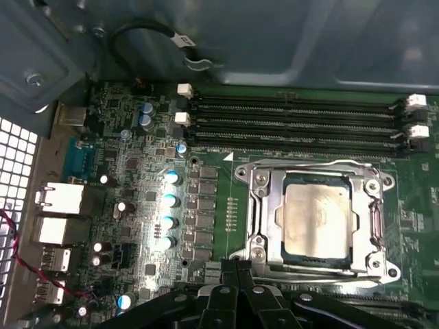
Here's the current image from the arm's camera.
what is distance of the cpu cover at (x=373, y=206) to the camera 166 mm
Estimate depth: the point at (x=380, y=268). 160 mm
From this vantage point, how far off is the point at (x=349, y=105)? 184 mm
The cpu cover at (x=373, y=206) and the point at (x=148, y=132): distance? 154 mm
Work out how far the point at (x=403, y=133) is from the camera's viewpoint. 170 mm
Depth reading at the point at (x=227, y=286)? 118 mm
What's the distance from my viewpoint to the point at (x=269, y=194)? 171 mm
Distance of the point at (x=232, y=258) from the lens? 166 mm
